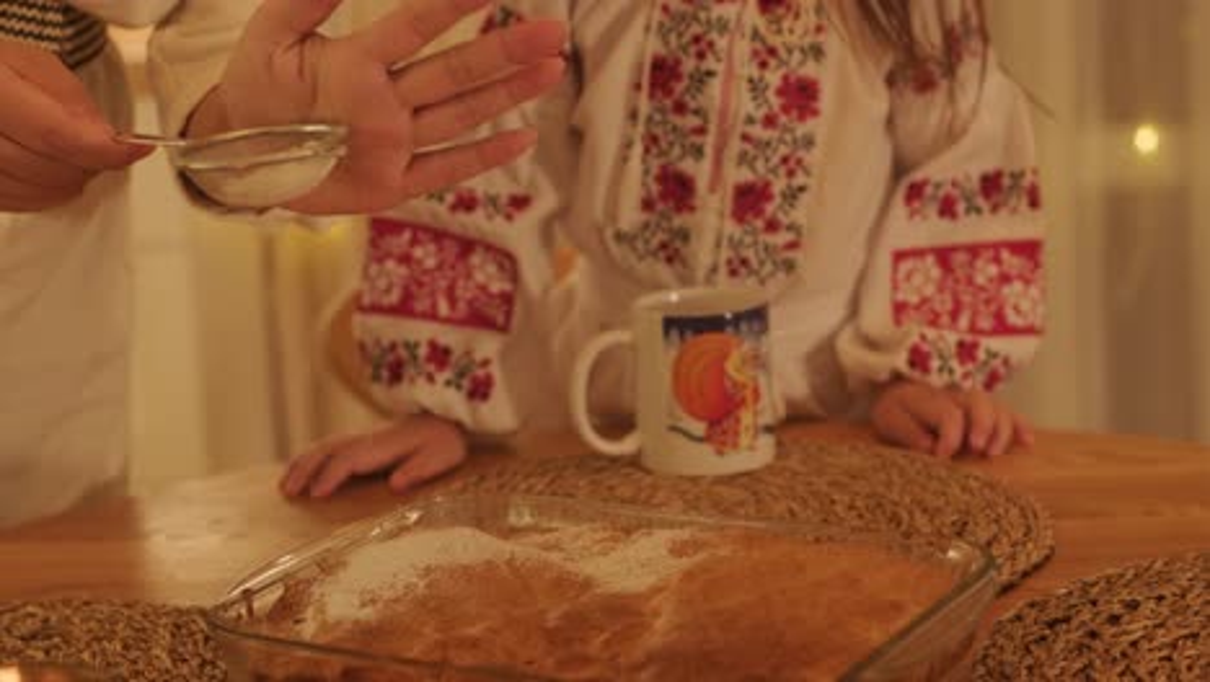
Input: how long is the woven placemat at (810, 497) actually, not in the image
In feet, please. Roughly is fine.
Output: 1
